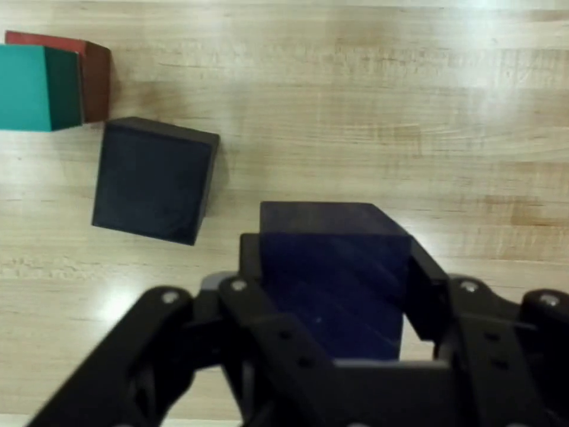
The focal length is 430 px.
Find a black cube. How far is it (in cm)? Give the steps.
Position in the image: (152, 184)
Opposite edges: (99, 168), (208, 190)
Size in pixels = sqrt((208 - 99)^2 + (190 - 168)^2) = 111 px
True size: about 6.6 cm
Distance = focal length * true size / size in pixels = 430 * 6.6 / 111 = 25.6 cm
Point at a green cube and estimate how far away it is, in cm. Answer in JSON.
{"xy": [7, 86], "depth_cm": 22.6}
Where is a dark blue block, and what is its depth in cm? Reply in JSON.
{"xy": [332, 296], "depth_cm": 14.8}
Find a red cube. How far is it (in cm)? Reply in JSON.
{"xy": [96, 82], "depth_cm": 29.3}
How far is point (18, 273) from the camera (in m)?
0.359
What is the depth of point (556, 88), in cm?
31.5
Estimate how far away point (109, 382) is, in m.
0.086
